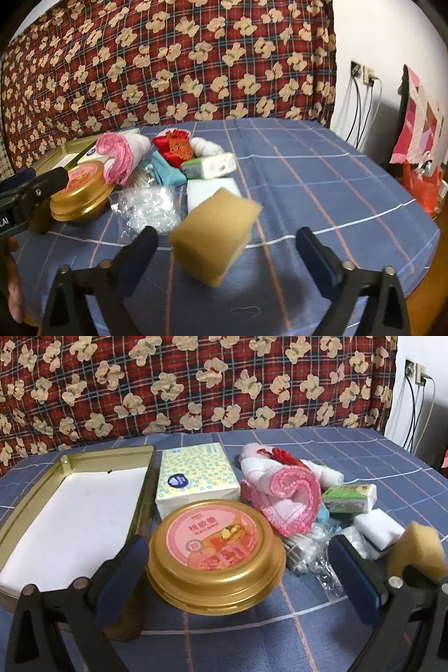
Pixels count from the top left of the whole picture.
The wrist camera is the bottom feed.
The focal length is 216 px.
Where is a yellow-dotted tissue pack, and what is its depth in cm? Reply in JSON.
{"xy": [196, 477], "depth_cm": 24.3}
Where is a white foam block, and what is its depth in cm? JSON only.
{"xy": [378, 527], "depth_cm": 20.1}
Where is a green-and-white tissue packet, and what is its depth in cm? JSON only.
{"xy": [350, 497], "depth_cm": 23.7}
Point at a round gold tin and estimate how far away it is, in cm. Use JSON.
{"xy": [215, 551], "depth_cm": 15.3}
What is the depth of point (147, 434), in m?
0.515
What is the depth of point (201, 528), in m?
0.175
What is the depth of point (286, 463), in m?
0.288
